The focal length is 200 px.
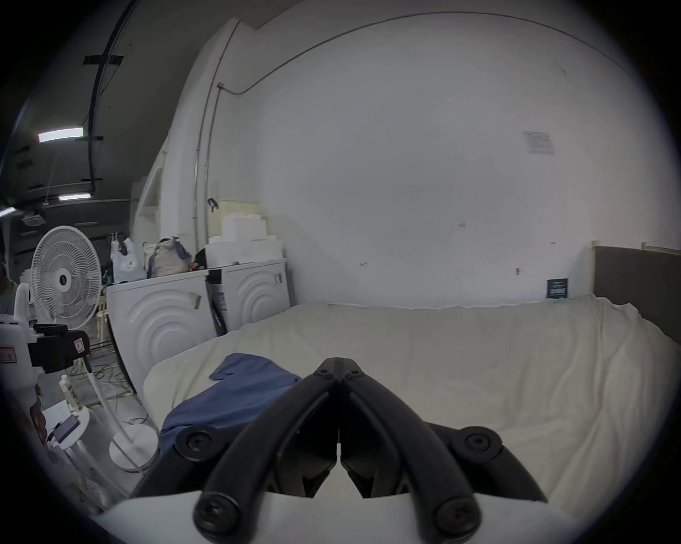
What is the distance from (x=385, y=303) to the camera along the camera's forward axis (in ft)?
4.239

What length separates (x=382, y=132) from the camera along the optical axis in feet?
3.734

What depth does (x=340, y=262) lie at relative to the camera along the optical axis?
4.650 ft

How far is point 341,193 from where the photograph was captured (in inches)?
52.98

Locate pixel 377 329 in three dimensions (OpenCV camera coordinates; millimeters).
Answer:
(158, 243, 832)

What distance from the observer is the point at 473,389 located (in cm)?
36.1

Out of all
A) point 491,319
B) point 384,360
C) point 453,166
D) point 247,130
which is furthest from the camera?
point 247,130

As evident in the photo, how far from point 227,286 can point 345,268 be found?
2.549 ft

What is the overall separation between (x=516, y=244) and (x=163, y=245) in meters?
1.962

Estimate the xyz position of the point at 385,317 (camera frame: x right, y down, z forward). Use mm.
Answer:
(221, 221, 958)

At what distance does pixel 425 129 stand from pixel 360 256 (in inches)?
37.97

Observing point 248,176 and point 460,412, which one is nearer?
point 460,412

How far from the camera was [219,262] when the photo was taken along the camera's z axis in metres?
1.040

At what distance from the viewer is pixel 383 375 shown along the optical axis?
50.2cm

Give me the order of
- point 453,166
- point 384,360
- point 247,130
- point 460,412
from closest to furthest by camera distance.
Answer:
1. point 460,412
2. point 384,360
3. point 453,166
4. point 247,130

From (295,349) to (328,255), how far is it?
85.6 centimetres

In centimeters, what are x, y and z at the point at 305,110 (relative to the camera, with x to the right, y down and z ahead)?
(-30.8, -142.2, 138.0)

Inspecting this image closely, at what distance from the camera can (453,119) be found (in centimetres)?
90.3

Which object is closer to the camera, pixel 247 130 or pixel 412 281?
pixel 412 281

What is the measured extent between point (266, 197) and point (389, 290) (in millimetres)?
1350

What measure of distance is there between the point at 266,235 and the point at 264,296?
0.448 metres

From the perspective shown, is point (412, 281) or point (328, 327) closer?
point (328, 327)

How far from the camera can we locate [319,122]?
1.341 meters
